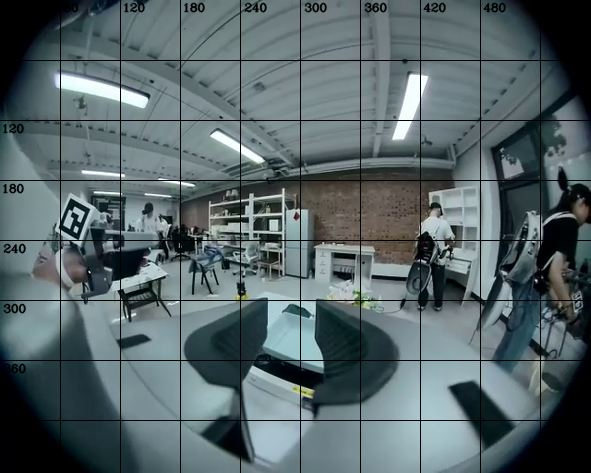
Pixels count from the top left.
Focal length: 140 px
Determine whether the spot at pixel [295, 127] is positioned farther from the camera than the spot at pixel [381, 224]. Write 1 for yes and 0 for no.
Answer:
0
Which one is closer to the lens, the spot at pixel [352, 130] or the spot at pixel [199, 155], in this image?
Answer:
The spot at pixel [352, 130].
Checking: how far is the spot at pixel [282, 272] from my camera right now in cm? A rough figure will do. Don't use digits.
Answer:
Three hundred forty-one centimetres.
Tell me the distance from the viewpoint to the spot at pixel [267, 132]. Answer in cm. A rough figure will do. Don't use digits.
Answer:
Two hundred twenty-eight centimetres.
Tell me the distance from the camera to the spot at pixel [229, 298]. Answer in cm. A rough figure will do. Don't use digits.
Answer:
Two hundred sixteen centimetres.
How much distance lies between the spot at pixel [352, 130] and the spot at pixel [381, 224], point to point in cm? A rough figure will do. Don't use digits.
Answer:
Two hundred eight centimetres.
